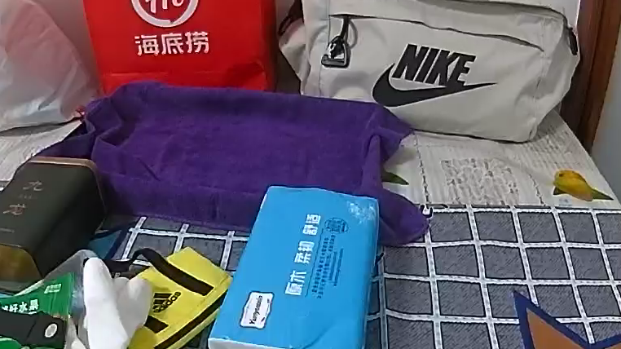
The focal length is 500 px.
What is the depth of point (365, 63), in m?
0.55
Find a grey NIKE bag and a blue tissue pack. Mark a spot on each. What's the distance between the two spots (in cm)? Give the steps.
Grey NIKE bag: at (456, 55), depth ≈ 51.8 cm
Blue tissue pack: at (288, 327), depth ≈ 28.4 cm
Difference across the image ≈ 32.3 cm
Depth difference = 51.8 - 28.4 = 23.4 cm
Total distance = √(difference across the image² + depth difference²) = √(32.3² + 23.4²) = 39.9 cm
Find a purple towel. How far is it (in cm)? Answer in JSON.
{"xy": [189, 154], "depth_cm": 54.3}
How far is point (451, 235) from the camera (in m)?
0.41
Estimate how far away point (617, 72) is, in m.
0.60
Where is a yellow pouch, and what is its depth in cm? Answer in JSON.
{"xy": [189, 286], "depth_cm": 36.3}
